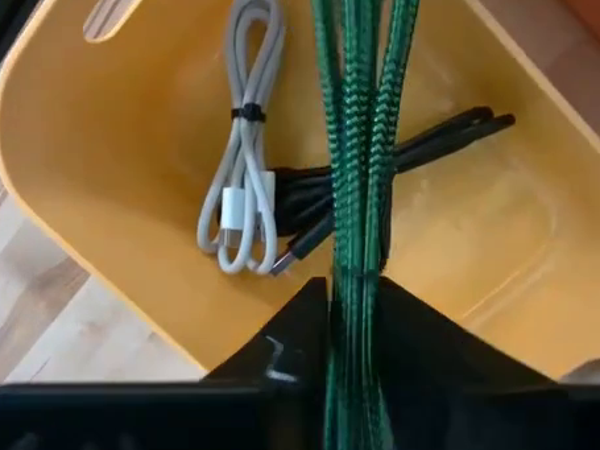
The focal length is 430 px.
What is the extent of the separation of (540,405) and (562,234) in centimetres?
17.5

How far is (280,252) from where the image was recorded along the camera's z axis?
18.2cm

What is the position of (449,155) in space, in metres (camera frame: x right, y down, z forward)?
(0.061, -0.029, 0.172)

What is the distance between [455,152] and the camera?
0.600ft

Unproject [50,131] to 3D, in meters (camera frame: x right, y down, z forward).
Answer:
(-0.081, -0.031, 0.142)

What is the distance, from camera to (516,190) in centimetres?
18.3

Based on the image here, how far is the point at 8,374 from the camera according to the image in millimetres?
256

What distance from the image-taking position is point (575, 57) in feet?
0.55

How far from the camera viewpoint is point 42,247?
0.23 metres

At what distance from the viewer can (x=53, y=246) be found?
0.23 metres

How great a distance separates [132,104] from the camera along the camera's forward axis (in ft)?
0.57

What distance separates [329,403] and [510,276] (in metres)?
0.14

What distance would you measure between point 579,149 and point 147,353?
22.4 centimetres

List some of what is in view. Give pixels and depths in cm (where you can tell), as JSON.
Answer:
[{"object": "yellow bin", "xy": [91, 156], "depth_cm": 15.8}, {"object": "coiled white cable", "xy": [239, 169]}, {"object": "green cable", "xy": [358, 141]}, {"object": "black cable", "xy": [423, 147]}]

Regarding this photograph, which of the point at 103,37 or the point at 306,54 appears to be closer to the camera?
the point at 103,37

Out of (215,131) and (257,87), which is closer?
(257,87)

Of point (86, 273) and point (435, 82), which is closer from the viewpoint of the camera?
point (435, 82)

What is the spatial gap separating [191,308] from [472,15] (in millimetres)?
132
